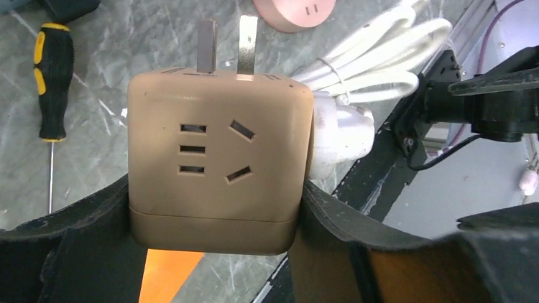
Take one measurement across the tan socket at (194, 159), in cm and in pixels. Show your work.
Real size: about 5.3 cm
Edges: (128, 155), (305, 166)
Size in the image = sqrt((305 - 128)^2 + (166 - 155)^2) = 177 px
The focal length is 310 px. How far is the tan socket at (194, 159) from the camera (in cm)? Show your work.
Distance = focal length * real size / size in the image = 310 * 5.3 / 177 = 9.3 cm
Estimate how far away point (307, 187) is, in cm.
11.0
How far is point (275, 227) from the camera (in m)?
0.098
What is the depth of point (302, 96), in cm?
8.9
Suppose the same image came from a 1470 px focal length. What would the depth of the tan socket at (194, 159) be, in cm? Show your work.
Distance = focal length * real size / size in the image = 1470 * 5.3 / 177 = 44.0 cm
